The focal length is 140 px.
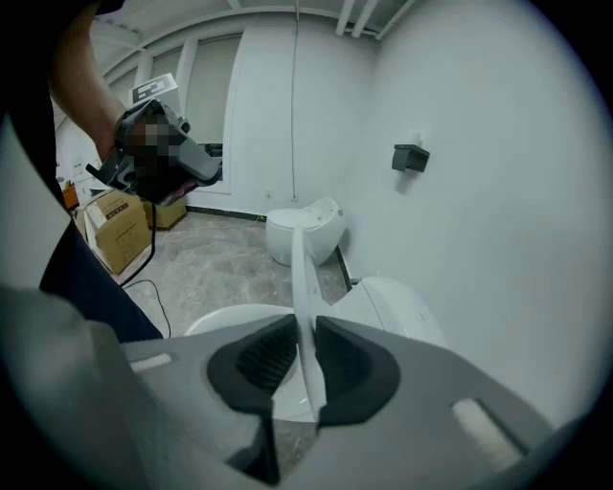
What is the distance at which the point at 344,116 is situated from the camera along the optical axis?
1.291m

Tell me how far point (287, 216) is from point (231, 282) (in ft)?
2.311

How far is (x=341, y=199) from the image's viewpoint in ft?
5.756

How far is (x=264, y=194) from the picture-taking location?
180.3 centimetres

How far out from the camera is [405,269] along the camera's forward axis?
24.82 inches

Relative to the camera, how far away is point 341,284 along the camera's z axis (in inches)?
50.05

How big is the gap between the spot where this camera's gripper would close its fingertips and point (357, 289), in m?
0.398

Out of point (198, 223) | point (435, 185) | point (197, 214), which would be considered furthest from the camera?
point (197, 214)

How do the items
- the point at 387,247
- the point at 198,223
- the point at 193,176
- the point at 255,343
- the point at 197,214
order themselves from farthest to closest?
the point at 197,214 > the point at 198,223 > the point at 387,247 > the point at 193,176 > the point at 255,343

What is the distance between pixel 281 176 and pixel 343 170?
77.1 cm

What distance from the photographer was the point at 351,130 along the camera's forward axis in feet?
4.517

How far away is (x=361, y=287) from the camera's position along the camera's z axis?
441 millimetres

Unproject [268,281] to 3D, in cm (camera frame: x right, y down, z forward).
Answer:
(-32.2, 30.9, 113.9)

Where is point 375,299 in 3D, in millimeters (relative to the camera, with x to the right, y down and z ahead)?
(190, 155, 371)

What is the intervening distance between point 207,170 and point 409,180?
0.890 metres

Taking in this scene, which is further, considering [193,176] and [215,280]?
[215,280]

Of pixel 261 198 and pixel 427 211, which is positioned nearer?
pixel 427 211

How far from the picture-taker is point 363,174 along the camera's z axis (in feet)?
4.060

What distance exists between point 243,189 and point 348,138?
4.745ft

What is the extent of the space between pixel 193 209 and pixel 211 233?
78.4cm

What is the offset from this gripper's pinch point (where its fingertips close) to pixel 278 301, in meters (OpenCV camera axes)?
(-0.210, 0.368, 0.892)

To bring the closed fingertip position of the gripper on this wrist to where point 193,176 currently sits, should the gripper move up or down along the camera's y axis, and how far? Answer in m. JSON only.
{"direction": "up", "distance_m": 0.131}

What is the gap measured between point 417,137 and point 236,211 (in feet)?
6.819

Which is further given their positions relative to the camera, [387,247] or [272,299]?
[272,299]

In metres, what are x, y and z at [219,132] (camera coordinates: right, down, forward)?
(-1.107, -1.403, 1.379)

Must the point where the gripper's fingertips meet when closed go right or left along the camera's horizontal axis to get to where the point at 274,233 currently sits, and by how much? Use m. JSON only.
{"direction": "left", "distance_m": 0.259}

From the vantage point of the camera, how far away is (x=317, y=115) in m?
1.294
